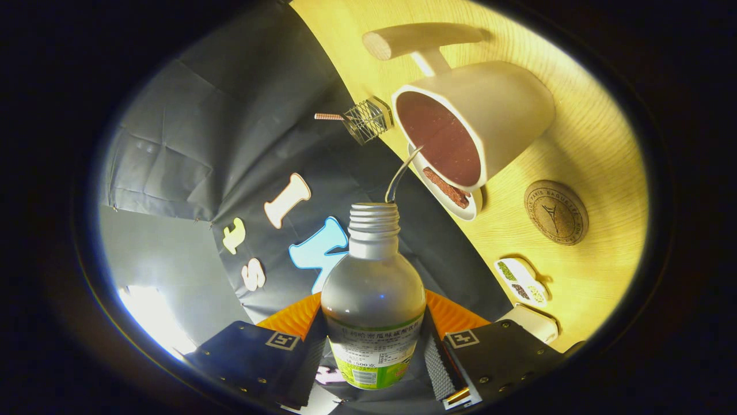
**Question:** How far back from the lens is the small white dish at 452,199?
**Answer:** Close to 0.316 metres.

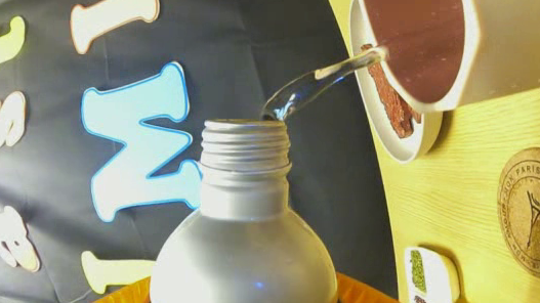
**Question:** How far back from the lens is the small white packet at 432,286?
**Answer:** Close to 0.268 metres.

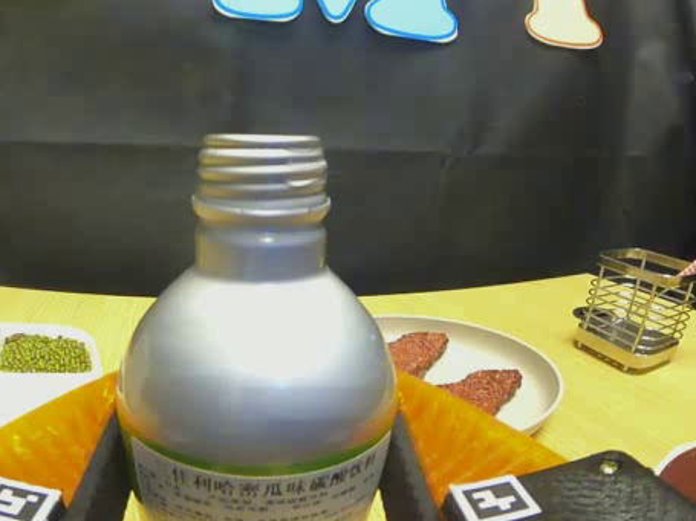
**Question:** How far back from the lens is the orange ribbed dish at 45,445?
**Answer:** Close to 0.093 metres.

